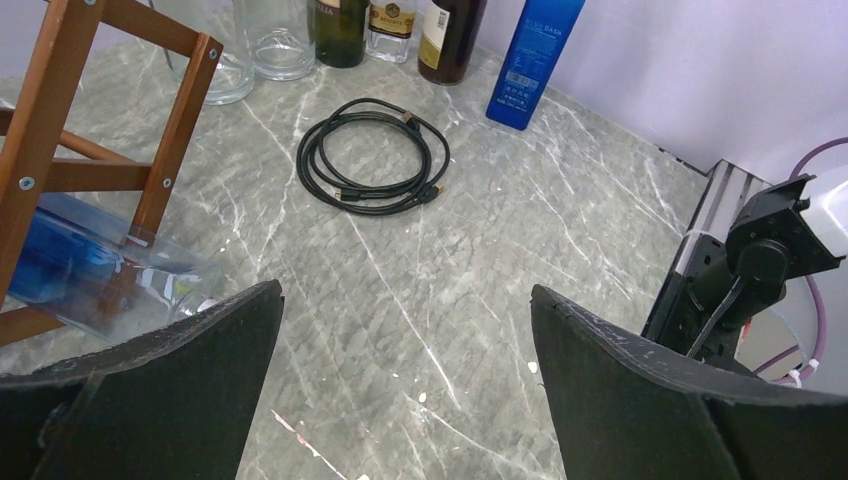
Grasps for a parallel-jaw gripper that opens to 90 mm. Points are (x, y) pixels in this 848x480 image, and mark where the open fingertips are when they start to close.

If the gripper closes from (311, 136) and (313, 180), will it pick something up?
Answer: No

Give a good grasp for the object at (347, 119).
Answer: [[294, 147], [332, 153]]

